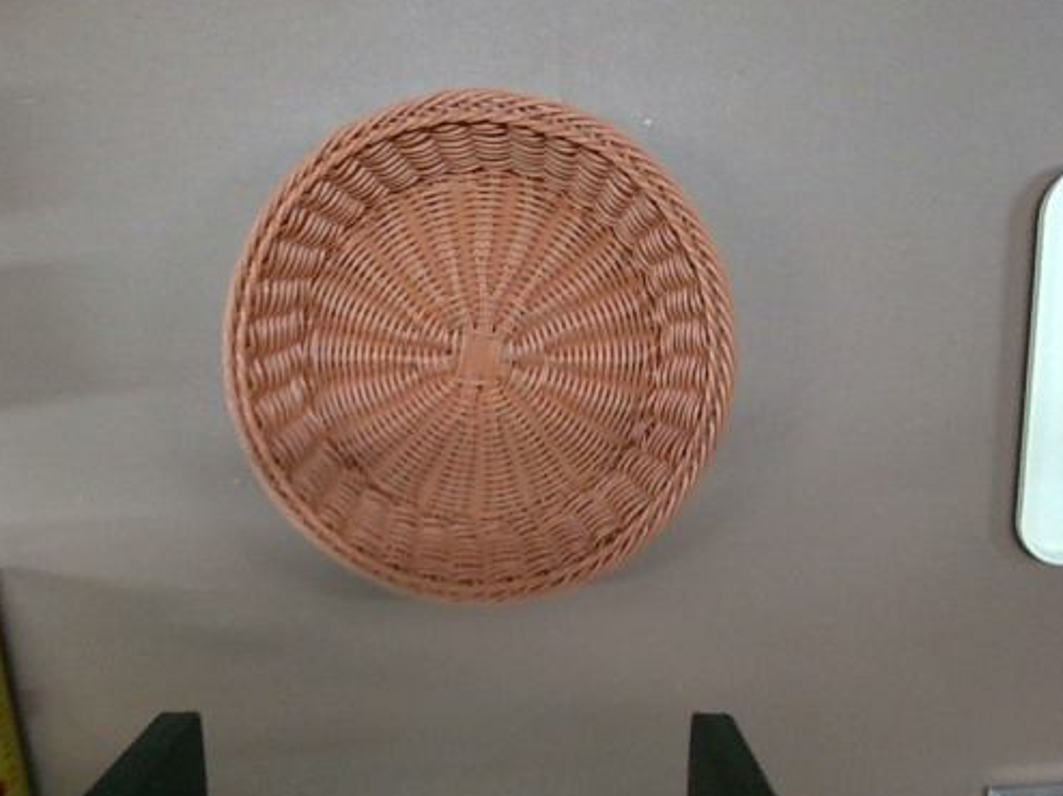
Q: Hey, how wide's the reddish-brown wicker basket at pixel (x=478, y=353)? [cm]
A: About 28.9 centimeters
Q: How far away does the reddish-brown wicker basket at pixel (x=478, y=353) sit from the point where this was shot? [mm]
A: About 519 millimeters
